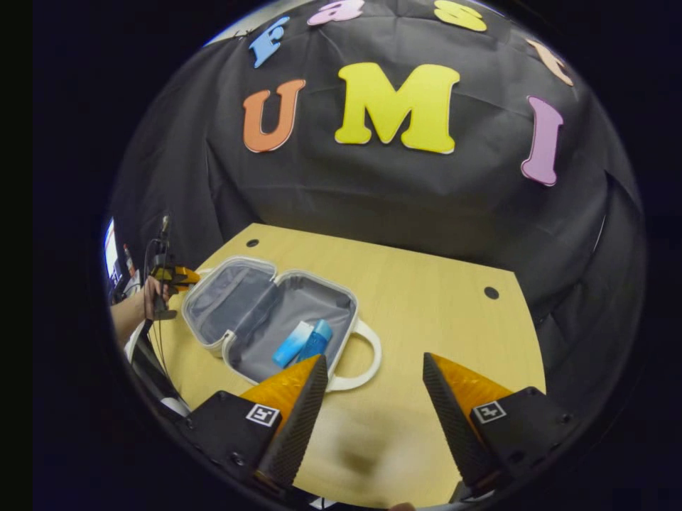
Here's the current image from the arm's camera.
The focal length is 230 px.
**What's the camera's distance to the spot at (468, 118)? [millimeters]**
The depth of the spot at (468, 118) is 476 mm.

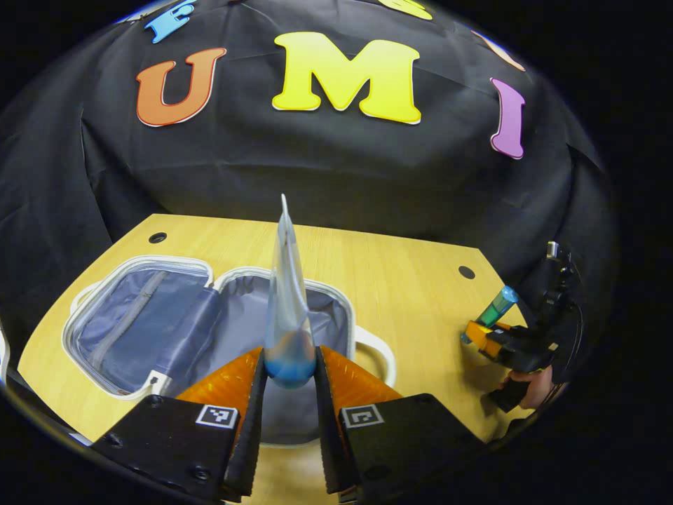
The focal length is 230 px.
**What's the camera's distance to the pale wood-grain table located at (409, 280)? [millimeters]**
The depth of the pale wood-grain table located at (409, 280) is 468 mm.

